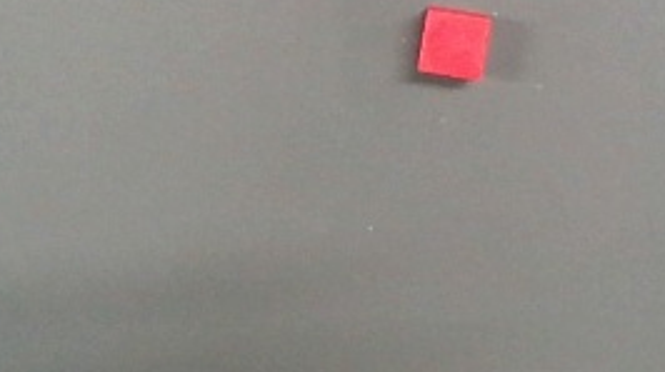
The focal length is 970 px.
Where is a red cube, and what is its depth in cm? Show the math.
Pixel: (458, 36)
Opposite edges: (420, 39), (489, 49)
Size in the image = √((489 - 420)² + (49 - 39)²) = 70 px
Physical size ≈ 3.9 cm
Distance from the camera = focal length · physical size / size in the image = 970 · 3.9 / 70 = 54.0 cm
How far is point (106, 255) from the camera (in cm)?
58.6
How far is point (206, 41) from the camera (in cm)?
57.1
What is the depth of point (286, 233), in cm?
58.1
